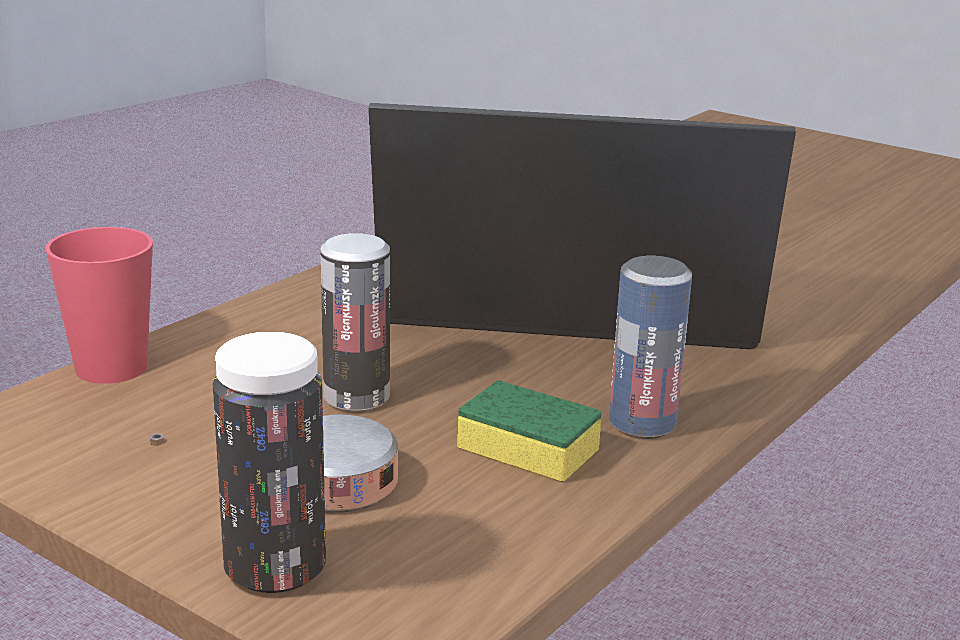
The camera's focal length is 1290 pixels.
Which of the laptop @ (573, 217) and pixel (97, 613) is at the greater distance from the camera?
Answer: pixel (97, 613)
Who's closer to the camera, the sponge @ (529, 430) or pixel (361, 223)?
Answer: sponge @ (529, 430)
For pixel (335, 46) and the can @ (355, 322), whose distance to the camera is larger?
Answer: pixel (335, 46)
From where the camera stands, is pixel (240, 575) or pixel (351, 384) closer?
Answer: pixel (240, 575)
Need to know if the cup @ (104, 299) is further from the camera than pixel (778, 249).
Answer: no
